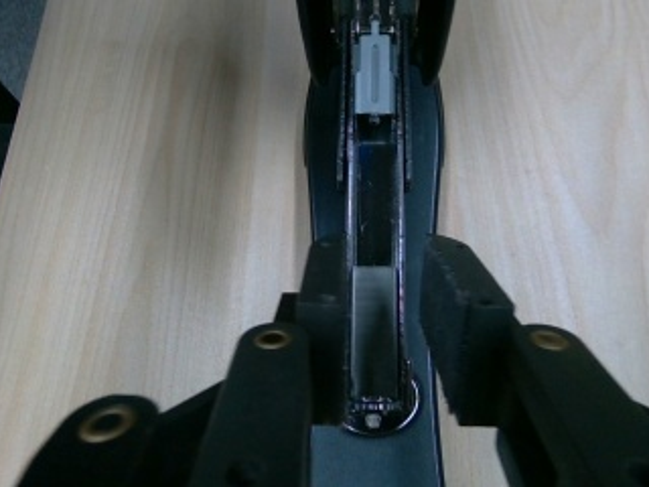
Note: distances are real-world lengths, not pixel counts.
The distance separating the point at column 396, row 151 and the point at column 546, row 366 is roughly 0.075 metres.
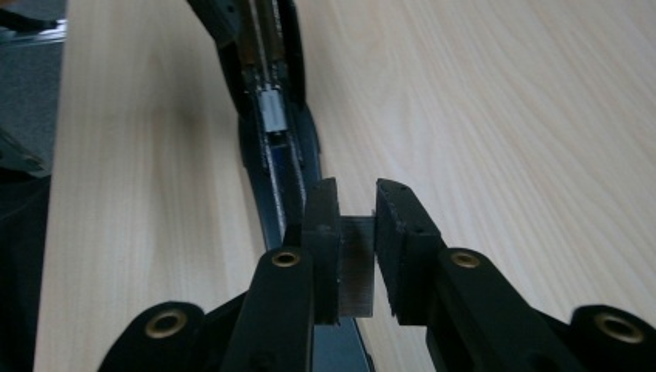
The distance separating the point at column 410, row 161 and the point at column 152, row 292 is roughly 0.185 metres.
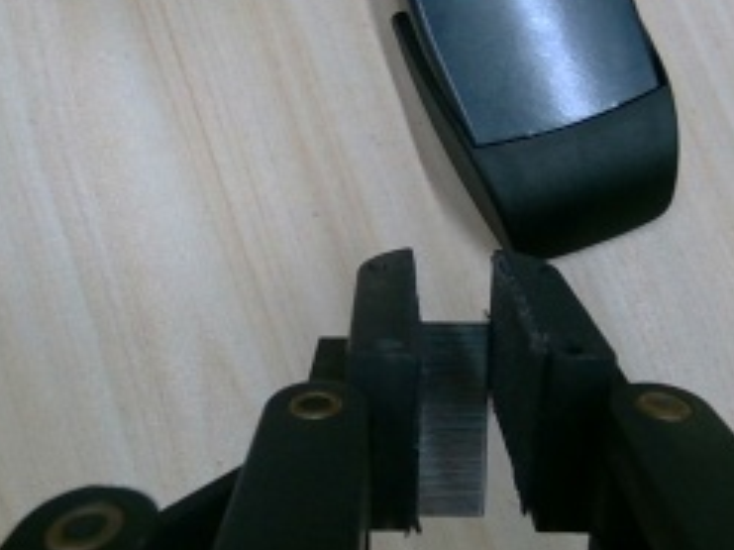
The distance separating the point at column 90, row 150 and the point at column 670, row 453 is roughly 0.131 metres.
